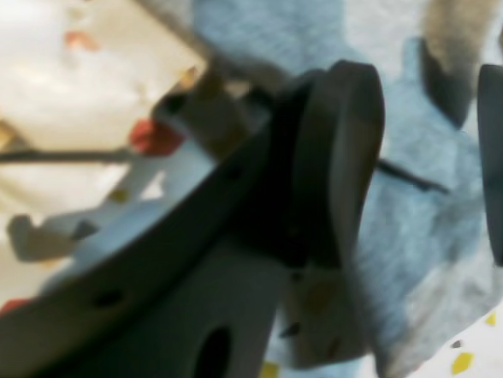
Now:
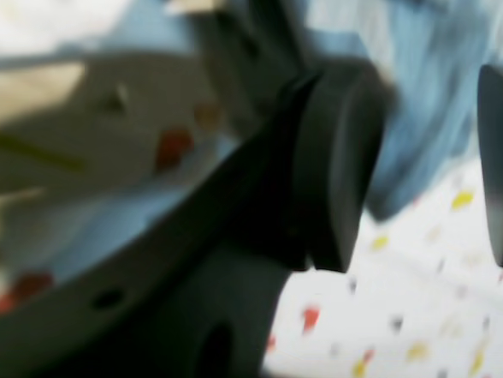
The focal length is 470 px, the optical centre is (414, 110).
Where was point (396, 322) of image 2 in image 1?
out of view
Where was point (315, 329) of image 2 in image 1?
out of view
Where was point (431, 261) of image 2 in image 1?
out of view
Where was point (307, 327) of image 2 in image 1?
out of view
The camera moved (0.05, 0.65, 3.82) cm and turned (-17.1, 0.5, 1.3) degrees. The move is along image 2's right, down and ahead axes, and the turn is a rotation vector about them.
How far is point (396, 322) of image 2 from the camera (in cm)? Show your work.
Same point in image 1: out of view, so can't triangulate
Depth ≈ 22.4 cm
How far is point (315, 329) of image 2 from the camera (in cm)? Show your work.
Same point in image 1: out of view, so can't triangulate
Depth ≈ 19.9 cm
